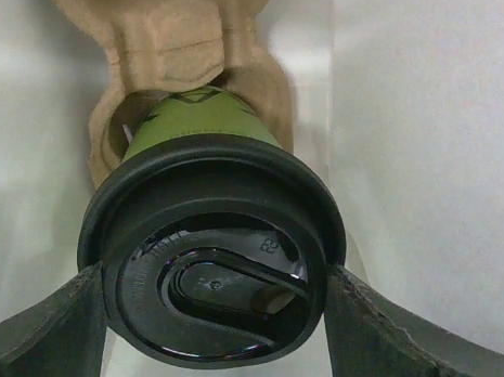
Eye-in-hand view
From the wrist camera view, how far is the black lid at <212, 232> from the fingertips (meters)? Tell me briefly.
The Euclidean distance from the gripper fingertips to the black lid at <212, 232> is 0.023 m.

